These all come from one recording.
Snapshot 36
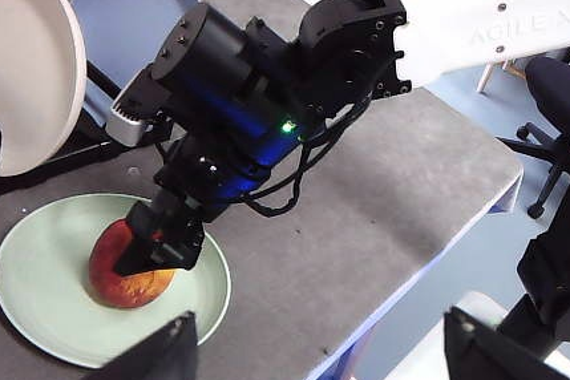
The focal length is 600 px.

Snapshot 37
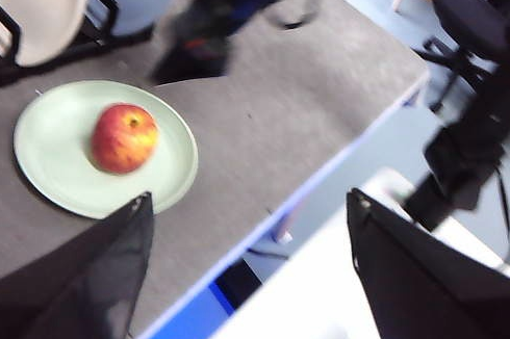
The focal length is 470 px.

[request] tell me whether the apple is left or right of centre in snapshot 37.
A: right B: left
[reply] B
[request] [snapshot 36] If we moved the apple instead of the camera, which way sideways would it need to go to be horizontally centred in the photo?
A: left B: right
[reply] B
